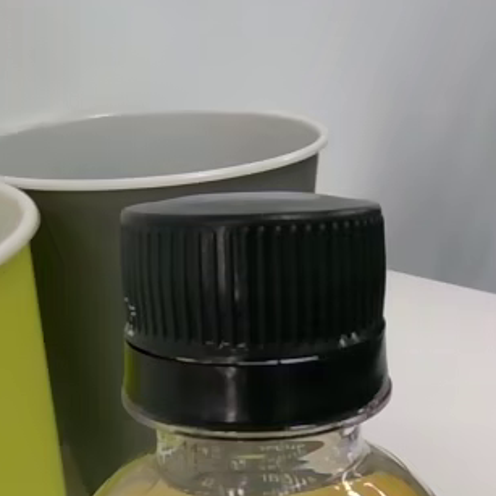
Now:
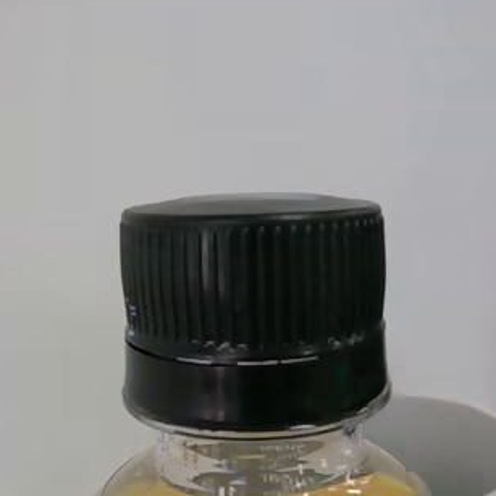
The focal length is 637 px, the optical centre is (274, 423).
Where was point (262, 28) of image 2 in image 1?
out of view
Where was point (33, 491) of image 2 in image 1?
out of view
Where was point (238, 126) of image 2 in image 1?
out of view
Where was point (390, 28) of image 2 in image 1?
out of view
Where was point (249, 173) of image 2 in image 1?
out of view
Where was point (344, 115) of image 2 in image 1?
out of view
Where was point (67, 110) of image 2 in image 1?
out of view
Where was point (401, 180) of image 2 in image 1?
out of view
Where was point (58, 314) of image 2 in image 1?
out of view
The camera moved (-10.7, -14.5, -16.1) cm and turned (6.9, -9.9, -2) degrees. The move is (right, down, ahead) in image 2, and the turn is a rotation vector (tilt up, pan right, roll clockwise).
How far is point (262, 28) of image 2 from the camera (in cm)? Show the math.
In image 1: out of view, so can't triangulate
Depth by eye ≈ 46.2 cm
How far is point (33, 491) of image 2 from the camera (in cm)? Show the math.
In image 1: out of view, so can't triangulate
Depth by eye ≈ 42.0 cm
